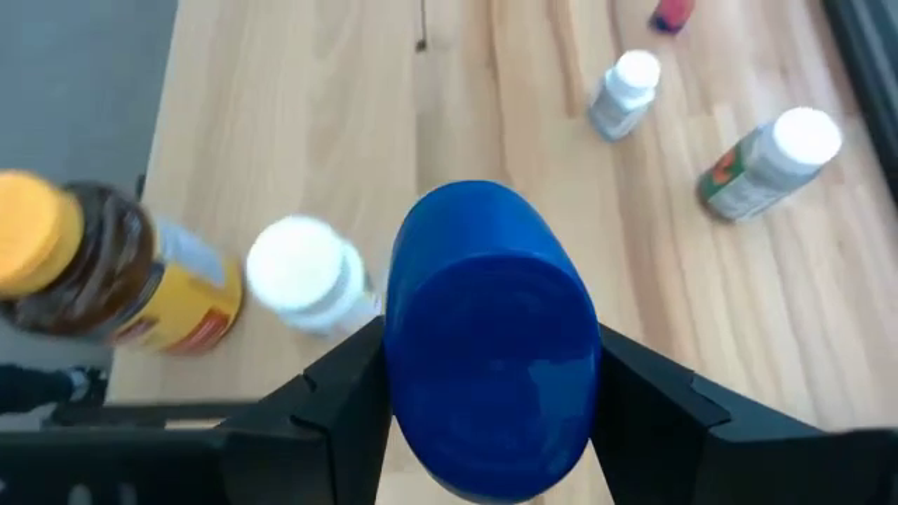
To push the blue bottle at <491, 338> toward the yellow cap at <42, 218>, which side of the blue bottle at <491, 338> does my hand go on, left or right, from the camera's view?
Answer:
right
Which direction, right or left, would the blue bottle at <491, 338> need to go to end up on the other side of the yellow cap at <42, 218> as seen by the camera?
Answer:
left
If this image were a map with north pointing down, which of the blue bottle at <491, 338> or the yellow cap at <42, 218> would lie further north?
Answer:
the blue bottle
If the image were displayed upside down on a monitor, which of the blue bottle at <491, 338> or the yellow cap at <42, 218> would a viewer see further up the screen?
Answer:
the blue bottle
